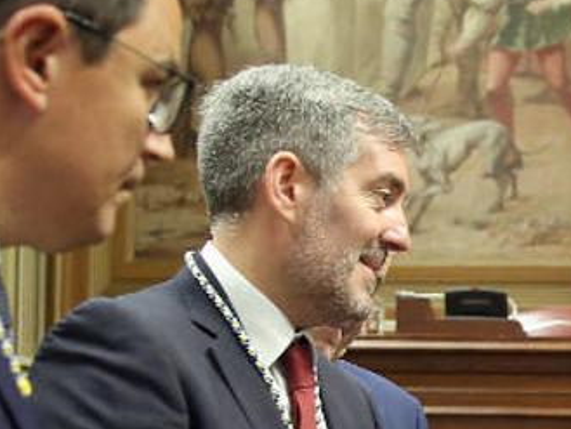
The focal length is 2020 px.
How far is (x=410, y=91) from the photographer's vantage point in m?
9.76

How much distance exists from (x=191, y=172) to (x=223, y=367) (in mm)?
7593

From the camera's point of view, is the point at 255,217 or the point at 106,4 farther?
the point at 255,217

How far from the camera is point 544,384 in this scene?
6023mm

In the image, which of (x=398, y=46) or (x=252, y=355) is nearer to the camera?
(x=252, y=355)

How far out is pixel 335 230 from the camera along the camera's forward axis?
2751mm

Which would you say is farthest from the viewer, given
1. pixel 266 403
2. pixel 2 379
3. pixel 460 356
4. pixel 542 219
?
pixel 542 219

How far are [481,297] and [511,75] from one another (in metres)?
2.80

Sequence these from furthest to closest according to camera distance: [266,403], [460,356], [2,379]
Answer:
[460,356] > [266,403] > [2,379]

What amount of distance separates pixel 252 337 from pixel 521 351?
138 inches

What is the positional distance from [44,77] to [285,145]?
1.26m

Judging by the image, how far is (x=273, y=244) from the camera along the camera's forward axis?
8.98ft

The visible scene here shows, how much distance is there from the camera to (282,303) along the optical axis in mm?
2707

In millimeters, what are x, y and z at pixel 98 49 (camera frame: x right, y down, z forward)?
(-143, -126, 1562)

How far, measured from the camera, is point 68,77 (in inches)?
61.2

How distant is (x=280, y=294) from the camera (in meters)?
2.70

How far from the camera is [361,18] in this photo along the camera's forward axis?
9.84 m

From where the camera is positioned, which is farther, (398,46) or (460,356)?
(398,46)

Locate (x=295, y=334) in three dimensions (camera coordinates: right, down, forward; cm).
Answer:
(1, 16, 270)

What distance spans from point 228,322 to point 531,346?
354 centimetres

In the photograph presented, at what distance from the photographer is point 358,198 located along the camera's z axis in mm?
2784

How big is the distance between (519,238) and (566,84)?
77 cm

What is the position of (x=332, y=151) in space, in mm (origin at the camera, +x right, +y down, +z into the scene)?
(65, -86, 2802)
